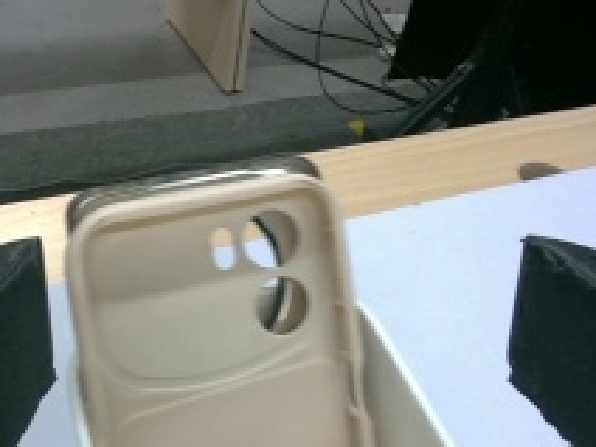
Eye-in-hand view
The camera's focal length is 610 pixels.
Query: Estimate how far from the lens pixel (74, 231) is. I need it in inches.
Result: 6.0
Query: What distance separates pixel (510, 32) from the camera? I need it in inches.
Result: 54.9
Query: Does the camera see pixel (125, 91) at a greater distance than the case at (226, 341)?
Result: Yep.
